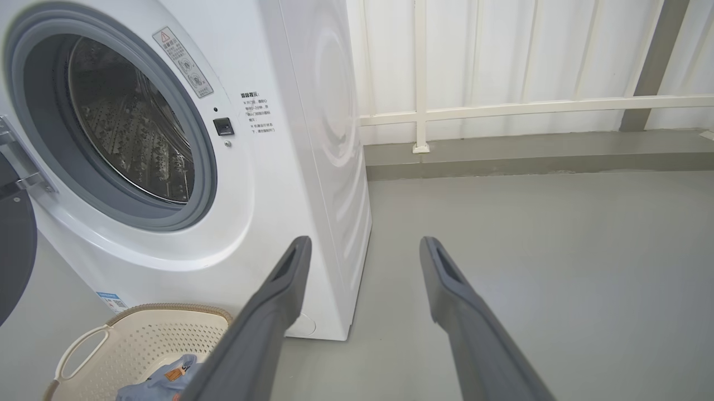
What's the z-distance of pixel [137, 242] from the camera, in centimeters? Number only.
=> 49.9
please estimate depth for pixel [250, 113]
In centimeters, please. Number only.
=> 31.5
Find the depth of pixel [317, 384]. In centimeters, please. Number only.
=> 49.7
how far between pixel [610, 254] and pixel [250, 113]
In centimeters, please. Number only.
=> 84.8
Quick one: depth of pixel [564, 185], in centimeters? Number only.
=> 92.0
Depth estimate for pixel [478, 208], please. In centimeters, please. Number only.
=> 88.4
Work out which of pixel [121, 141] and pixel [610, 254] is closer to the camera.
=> pixel [121, 141]
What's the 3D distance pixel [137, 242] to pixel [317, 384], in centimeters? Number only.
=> 42.8
